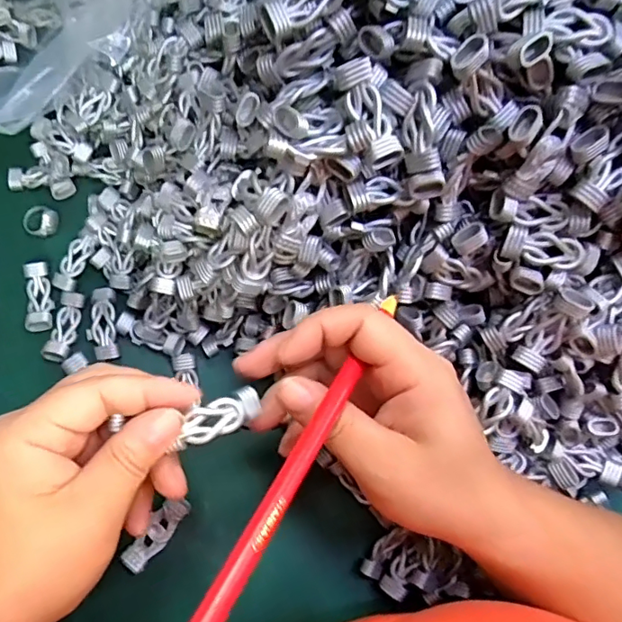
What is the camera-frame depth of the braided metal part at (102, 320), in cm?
32.7
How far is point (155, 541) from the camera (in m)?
0.296
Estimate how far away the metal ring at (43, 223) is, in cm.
34.3
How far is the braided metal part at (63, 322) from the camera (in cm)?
32.7
